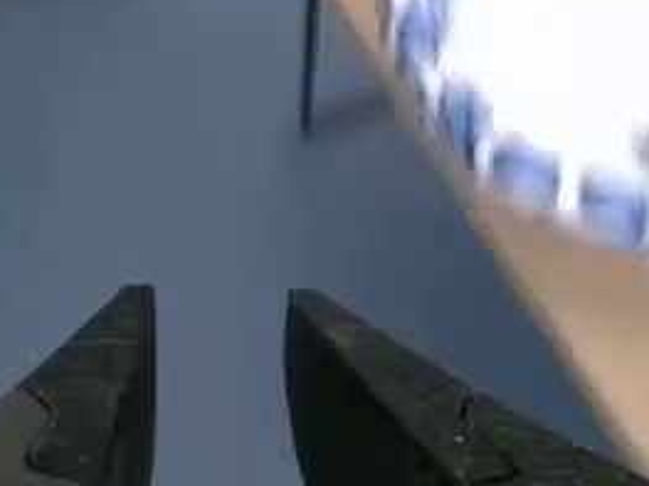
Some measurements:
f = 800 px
[request] Looking at this photo, what's the depth of point (x=171, y=109) (millimeters)? Number only.
[reply] 502
[request] Looking at this photo, what's the depth of point (x=104, y=280) (millimeters)? Number only.
[reply] 454
[request] Looking at this photo, what's the depth of point (x=578, y=144) (millimeters)? Number only.
[reply] 294
[request] Looking at this photo, what's the depth of point (x=324, y=341) (millimeters)? Number only.
[reply] 88
[request] Looking at this photo, what's the depth of point (x=203, y=235) (millimeters)? Number only.
[reply] 470
[request] Looking at this photo, what's the depth of point (x=314, y=178) (millimeters)? Number only.
[reply] 491
[request] I'd like to know the distance between point (x=578, y=144) and point (x=339, y=151). In millimeters, please. Number only.
[reply] 220
